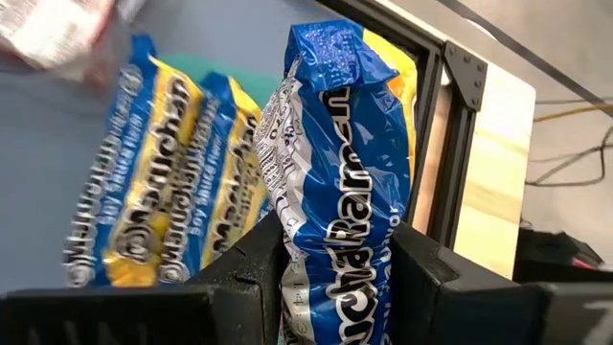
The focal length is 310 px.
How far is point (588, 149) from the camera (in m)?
1.80
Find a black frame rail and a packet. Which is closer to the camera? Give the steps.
Black frame rail: pixel (437, 53), depth: about 32.2 cm
Packet: pixel (332, 133), depth: about 7.2 cm
Compare the depths: 7.2 < 32.2
Closer: packet
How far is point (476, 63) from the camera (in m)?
0.34
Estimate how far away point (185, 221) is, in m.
0.15
